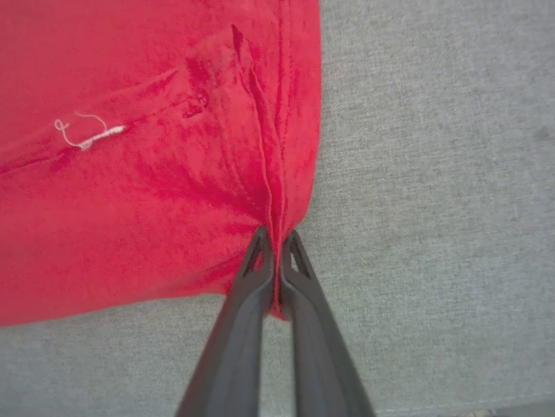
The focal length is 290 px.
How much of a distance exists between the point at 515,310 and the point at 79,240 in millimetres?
188

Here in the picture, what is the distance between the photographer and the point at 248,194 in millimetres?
117

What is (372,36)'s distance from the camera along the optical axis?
0.408 feet

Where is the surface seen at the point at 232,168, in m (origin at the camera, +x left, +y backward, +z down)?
(0.018, -0.116, -0.016)

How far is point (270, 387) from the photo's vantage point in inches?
4.82

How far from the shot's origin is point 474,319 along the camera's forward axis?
11.6cm

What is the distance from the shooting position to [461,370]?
0.380ft

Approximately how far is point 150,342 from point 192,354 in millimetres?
21

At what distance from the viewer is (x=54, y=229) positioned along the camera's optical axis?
0.13m

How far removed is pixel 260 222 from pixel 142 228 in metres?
0.05

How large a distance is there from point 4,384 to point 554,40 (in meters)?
0.31

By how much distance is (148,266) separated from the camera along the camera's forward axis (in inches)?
4.95

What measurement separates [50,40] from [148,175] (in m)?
0.09

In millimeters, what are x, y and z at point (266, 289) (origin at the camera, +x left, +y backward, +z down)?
(3, -79, 23)

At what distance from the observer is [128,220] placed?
0.408 feet

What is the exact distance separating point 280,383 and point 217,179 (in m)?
0.09

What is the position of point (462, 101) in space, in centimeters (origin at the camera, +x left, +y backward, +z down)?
(-7.7, -12.0, -4.5)

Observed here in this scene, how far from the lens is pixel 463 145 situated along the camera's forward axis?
0.12 m
